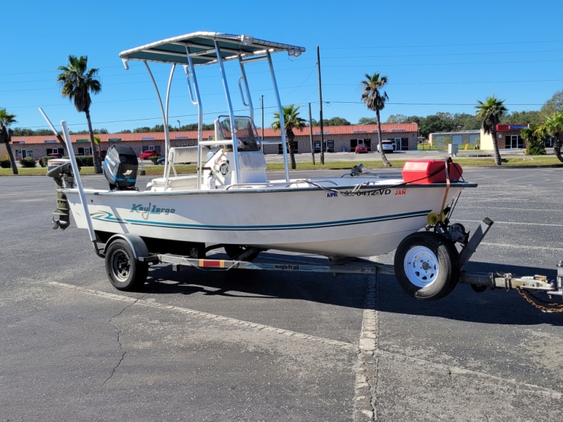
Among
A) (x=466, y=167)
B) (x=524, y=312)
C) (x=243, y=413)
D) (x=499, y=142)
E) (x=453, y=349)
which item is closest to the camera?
(x=243, y=413)

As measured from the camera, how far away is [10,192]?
25062 millimetres

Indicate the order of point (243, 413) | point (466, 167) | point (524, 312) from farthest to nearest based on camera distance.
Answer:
point (466, 167) > point (524, 312) > point (243, 413)

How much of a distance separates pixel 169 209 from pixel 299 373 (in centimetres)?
314

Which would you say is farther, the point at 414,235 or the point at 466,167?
the point at 466,167

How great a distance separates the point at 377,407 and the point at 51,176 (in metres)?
6.23

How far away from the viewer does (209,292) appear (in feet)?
23.2

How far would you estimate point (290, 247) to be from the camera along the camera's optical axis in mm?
6457

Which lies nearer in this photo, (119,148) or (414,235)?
(414,235)

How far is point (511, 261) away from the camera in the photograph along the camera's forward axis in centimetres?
797

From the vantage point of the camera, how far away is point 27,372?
15.1 feet

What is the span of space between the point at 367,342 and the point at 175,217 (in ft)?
9.69

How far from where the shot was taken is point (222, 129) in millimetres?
7172

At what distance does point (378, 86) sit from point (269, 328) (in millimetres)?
39373

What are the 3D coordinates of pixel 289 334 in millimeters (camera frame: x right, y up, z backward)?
(80, -1214, -5363)

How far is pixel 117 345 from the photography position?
518 cm

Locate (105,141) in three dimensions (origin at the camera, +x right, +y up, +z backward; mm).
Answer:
(-24050, 9495, -74750)

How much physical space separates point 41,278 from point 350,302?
4589 mm

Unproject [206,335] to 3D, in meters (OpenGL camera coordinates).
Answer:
(-0.74, -1.23, -5.41)

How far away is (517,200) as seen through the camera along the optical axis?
15336 millimetres

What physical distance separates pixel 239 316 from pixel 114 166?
10.3ft

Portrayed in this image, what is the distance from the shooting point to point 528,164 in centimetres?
3650

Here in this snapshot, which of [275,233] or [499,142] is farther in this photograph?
[499,142]
